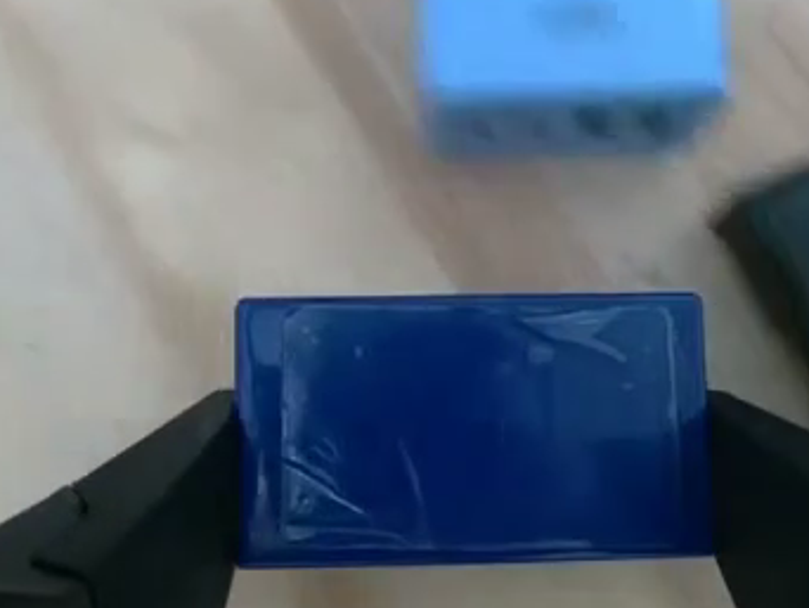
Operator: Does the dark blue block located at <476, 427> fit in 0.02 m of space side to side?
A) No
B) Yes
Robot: A
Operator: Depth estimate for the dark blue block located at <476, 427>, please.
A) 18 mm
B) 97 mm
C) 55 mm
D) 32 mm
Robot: B
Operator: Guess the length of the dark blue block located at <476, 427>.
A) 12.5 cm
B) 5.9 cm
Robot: B
